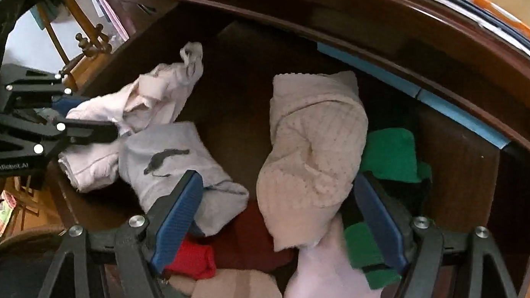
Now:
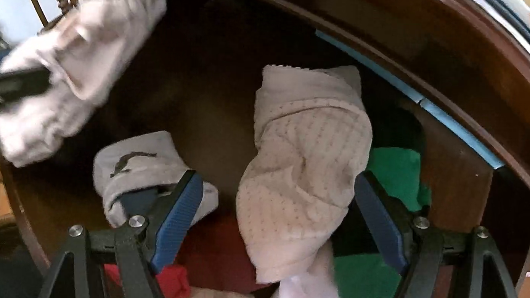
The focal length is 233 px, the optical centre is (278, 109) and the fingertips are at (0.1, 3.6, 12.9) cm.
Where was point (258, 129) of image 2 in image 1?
[273, 129]
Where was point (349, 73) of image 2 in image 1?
[346, 75]
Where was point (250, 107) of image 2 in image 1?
[267, 113]
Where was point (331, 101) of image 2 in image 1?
[329, 95]
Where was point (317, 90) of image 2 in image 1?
[317, 89]
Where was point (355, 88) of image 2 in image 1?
[351, 87]
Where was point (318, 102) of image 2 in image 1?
[318, 97]
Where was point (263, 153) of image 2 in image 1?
[277, 145]
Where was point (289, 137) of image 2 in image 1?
[297, 127]
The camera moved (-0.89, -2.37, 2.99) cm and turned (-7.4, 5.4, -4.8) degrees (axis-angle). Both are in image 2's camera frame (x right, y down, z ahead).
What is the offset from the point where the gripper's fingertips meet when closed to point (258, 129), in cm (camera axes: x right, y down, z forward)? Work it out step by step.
Same point in image 1: (273, 129)
Lens distortion: small
With the camera's turn undone = (273, 129) rotated by (7.4, -5.4, 4.8) degrees = (251, 97)
Shift in y = 97 - 129 = -32 px
Pixels from centre = 97 - 109 = -12 px
Depth = (focal length * move down - pixels from centre * move ahead) / shift = (233 * (-2.37) - (-12) * 2.99) / (-32) = (-552.21 - (-35.88)) / (-32) = -516.33 / (-32) = 16.1 cm
Right of the camera = (x - centre x) * depth / focal length = (258 - 278) * 16.1 / 233 = -1.4 cm
Down from the camera = (y - centre y) * depth / focal length = (129 - 109) * 16.1 / 233 = 1.4 cm
Offset = (right, down, depth) - fingertips = (-1.4, 1.4, 16.1) - (0.1, 3.6, 12.9) = (-1.5, -2.2, 3.2) cm
If I closed now, would that point be between the fingertips? no
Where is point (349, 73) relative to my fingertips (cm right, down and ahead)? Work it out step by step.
Same point in image 1: (346, 75)
Lens distortion: small
With the camera's turn undone = (346, 75) rotated by (7.4, -5.4, 4.8) degrees = (328, 50)
Shift in y = 50 - 73 = -23 px
Pixels from centre = 50 - 109 = -59 px
Depth = (focal length * move down - pixels from centre * move ahead) / shift = (233 * (-2.37) - (-59) * 2.99) / (-23) = (-552.21 - (-176.41)) / (-23) = -375.8 / (-23) = 16.3 cm
Right of the camera ≈ 5.2 cm
Down from the camera ≈ -2.7 cm
Offset = (right, down, depth) - fingertips = (5.2, -2.7, 16.3) - (0.1, 3.6, 12.9) = (5.1, -6.3, 3.4) cm
If I closed now, would that point be between the fingertips? no
